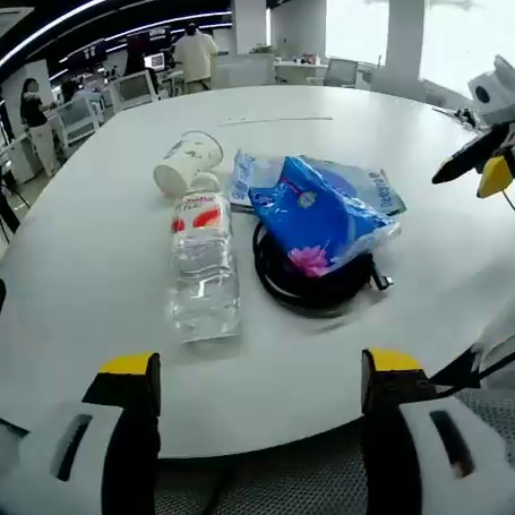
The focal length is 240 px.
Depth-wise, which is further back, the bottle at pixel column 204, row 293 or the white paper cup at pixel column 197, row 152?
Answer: white paper cup
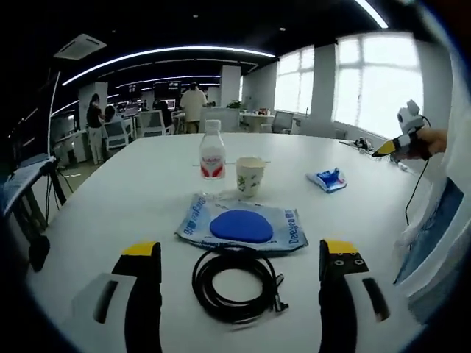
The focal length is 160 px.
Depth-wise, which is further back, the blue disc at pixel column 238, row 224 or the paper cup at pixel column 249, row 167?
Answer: paper cup
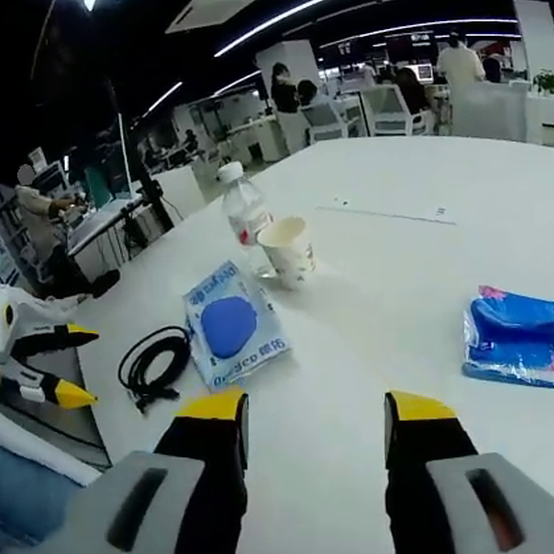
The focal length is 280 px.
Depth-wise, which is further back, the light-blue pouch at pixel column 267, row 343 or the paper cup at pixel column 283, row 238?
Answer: paper cup
